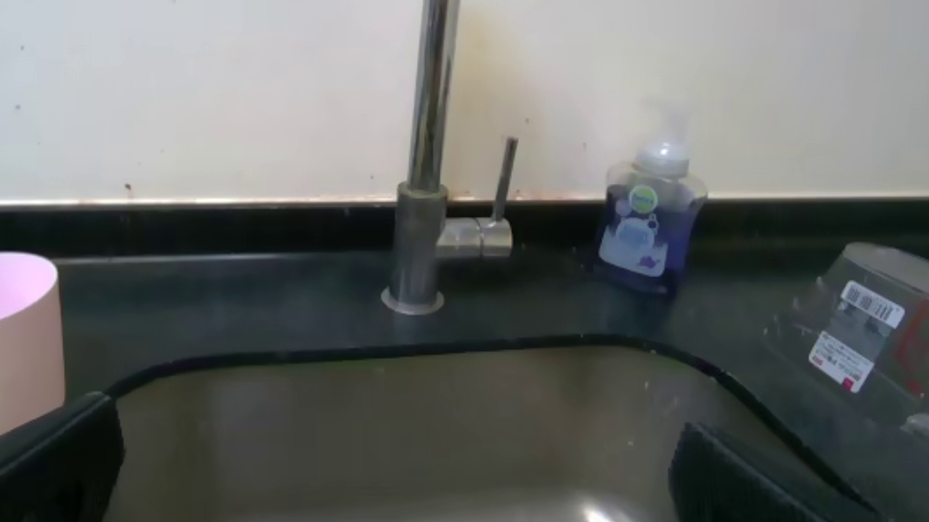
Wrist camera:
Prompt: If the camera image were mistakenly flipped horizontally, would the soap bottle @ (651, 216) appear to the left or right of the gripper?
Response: left

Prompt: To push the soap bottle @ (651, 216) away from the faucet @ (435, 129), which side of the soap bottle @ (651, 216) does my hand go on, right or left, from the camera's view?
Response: left

